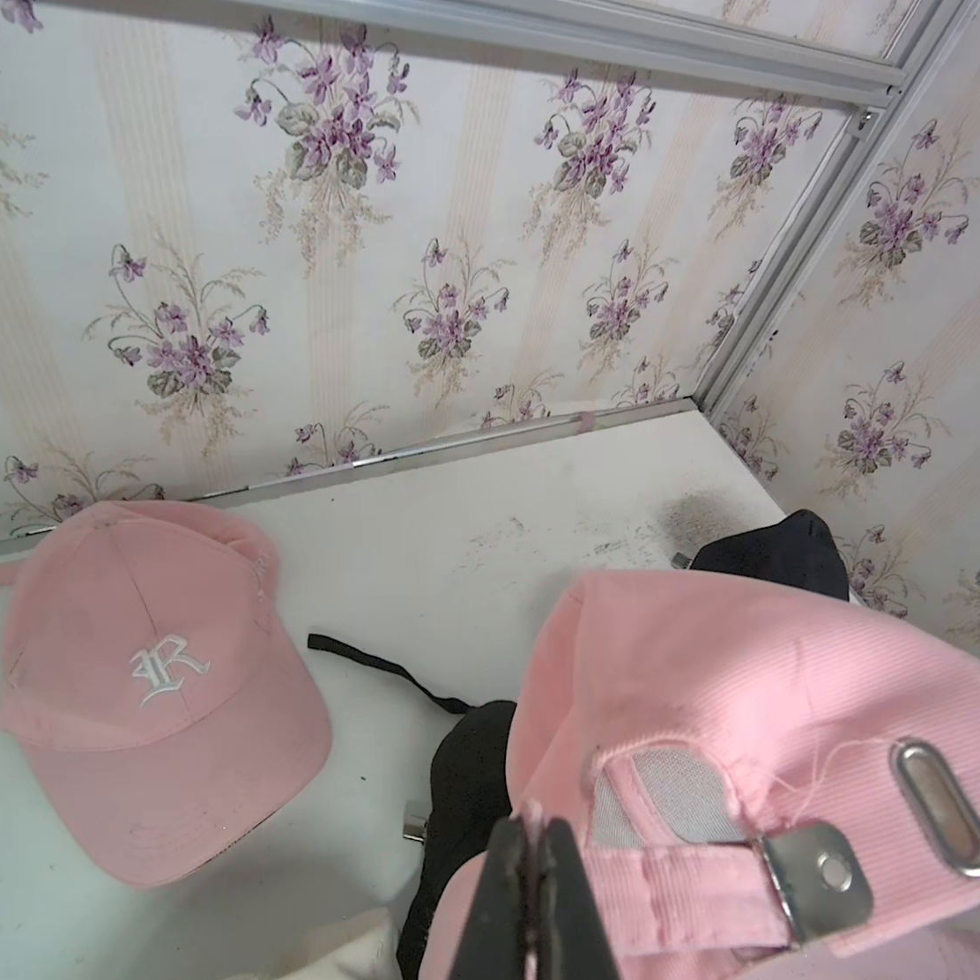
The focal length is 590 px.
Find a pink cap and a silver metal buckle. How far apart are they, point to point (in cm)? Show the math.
Pink cap: at (161, 709), depth ≈ 38.2 cm
Silver metal buckle: at (820, 881), depth ≈ 11.7 cm
Difference in the image plane ≈ 30.1 cm
Depth difference = 38.2 - 11.7 = 26.5 cm
Straight-line distance = √(difference in the image plane² + depth difference²) = √(30.1² + 26.5²) = 40.1 cm
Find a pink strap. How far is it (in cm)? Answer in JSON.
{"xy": [679, 896], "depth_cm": 10.6}
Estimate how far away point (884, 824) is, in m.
0.123
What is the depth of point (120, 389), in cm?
46.9
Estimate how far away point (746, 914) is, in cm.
10.9
